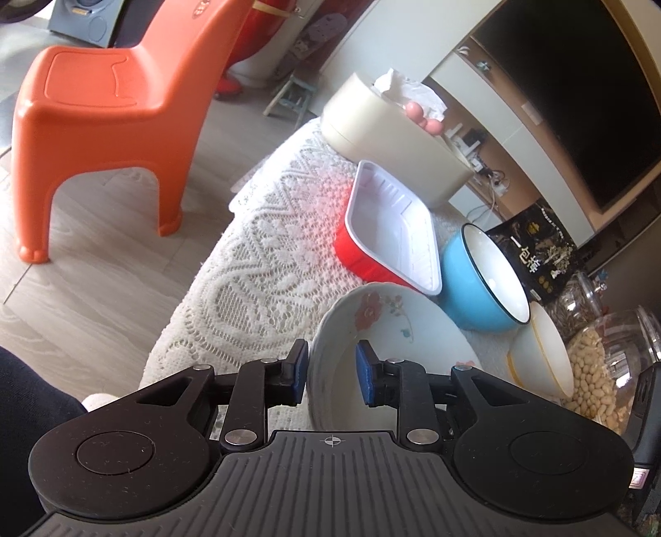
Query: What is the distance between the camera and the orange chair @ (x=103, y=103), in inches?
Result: 13.4 in.
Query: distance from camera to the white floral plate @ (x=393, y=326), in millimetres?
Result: 227 mm.
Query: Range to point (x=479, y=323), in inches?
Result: 11.9 in.
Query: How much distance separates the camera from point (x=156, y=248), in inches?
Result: 23.9 in.
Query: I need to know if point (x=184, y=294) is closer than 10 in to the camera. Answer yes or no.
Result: No.
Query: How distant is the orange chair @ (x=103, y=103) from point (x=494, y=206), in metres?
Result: 2.058 m.
